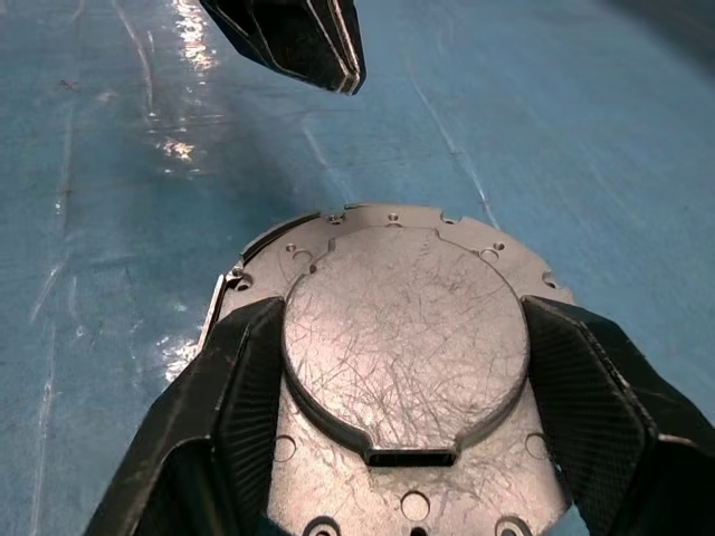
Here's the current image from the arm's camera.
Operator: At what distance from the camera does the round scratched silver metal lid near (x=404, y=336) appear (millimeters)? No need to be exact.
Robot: 94
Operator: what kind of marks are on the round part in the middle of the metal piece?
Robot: lots of fine, criss-crossing scratches
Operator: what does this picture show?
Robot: a flat silver metal part with a raised round middle sits between black gripper fingers over a shiny, scuffed blue surface.
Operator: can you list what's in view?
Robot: a silver metal part, black gripper fingers, a blue surface
